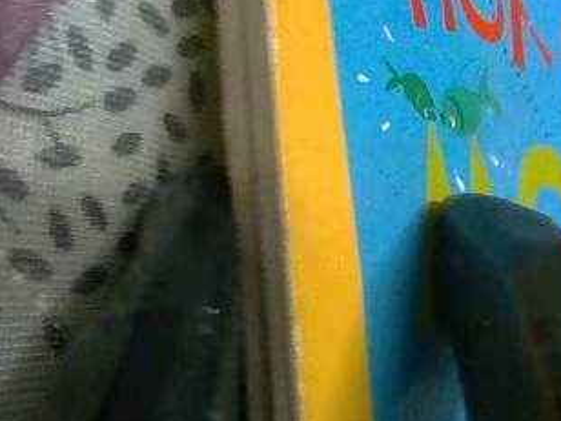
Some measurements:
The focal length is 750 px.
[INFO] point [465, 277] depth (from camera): 4 in
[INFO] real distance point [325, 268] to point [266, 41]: 1 in
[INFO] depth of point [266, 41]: 4 in
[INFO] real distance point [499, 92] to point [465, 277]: 2 in
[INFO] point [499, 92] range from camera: 5 in
